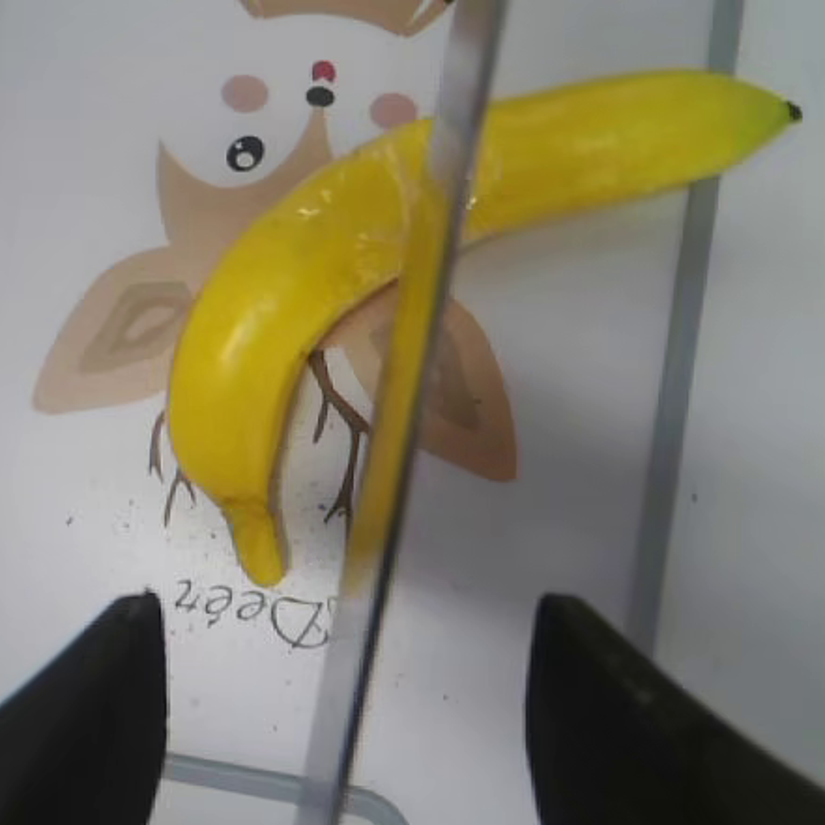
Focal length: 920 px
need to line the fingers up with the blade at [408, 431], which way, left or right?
right

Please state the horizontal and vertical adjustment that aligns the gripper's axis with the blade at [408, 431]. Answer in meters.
right by 0.020, down by 0.020

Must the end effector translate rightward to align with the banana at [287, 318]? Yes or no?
No

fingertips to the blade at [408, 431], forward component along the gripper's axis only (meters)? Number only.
0.140

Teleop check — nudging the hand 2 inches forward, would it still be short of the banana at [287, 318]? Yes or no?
Yes

